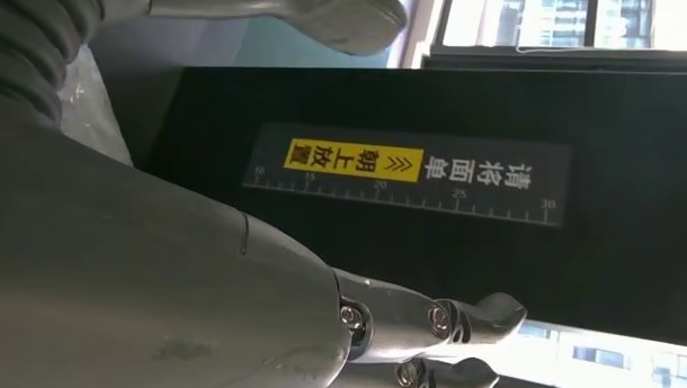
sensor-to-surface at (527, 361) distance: 220 centimetres
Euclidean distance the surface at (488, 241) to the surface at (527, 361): 222 centimetres
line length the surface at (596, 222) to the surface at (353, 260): 14 centimetres
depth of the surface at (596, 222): 24 centimetres
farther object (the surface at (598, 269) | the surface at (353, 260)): The surface at (353, 260)
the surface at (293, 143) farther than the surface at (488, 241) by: 7 centimetres
